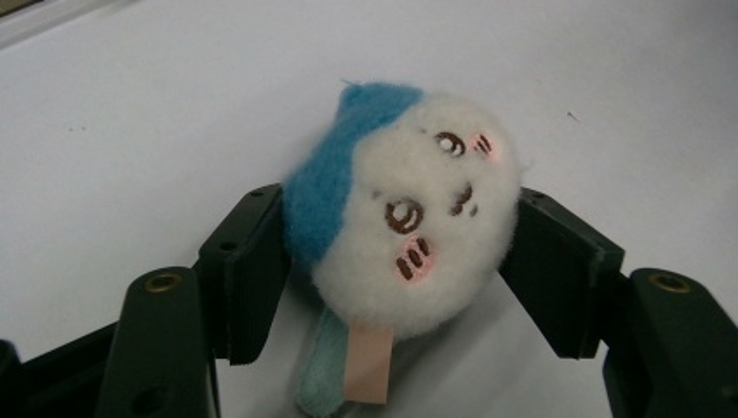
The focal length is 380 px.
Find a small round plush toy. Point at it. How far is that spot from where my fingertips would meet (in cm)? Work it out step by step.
Where the fingertips would meet: at (402, 215), depth ≈ 11.2 cm
Small round plush toy: at (402, 188), depth ≈ 7.2 cm
Forward = object depth - fingertip depth = 7.2 - 11.2 = -4.0 cm
Right of the fingertips ≈ -0.3 cm
Down from the fingertips ≈ -0.6 cm
Distance = √(forward² + right² + down²) = √((-4.0)² + (-0.3)² + (-0.6)²) = 4.1 cm
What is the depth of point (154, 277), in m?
0.067
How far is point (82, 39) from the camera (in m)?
0.132
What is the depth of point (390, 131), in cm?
7.6
